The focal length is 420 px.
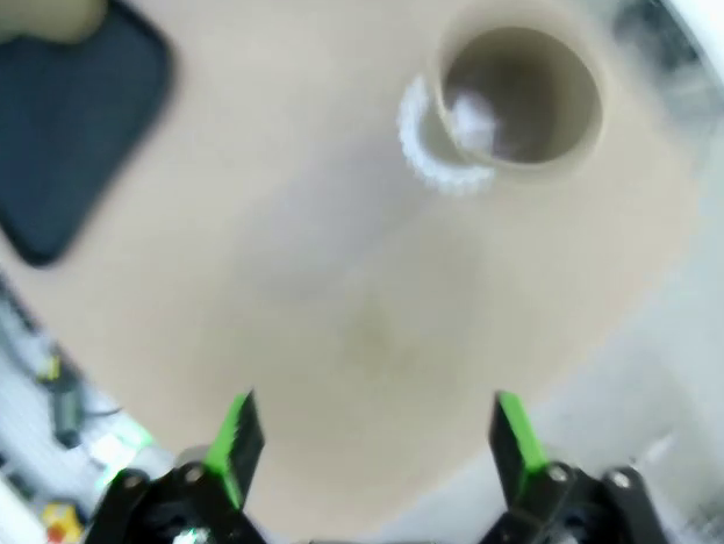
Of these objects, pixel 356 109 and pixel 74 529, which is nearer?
pixel 356 109

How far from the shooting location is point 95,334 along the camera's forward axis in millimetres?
360

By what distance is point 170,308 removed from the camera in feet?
1.161

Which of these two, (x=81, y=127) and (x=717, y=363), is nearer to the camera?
(x=81, y=127)

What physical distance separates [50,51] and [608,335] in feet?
2.054

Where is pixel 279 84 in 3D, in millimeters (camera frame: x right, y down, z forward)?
(-67, -153, 317)

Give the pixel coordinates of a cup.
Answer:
(522, 98)

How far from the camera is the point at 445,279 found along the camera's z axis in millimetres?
345

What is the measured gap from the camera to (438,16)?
0.304 m

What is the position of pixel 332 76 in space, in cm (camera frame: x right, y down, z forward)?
(-2.4, -15.8, 31.6)

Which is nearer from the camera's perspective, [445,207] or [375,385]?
[445,207]

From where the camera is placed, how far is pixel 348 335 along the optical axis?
35.5cm

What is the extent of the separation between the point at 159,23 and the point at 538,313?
43.0 cm

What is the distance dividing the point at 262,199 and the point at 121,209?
0.136m

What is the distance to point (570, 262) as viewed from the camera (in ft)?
1.115

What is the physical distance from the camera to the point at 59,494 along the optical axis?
1.946 feet

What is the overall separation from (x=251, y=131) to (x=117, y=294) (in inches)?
7.72

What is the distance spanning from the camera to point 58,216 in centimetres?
33.7
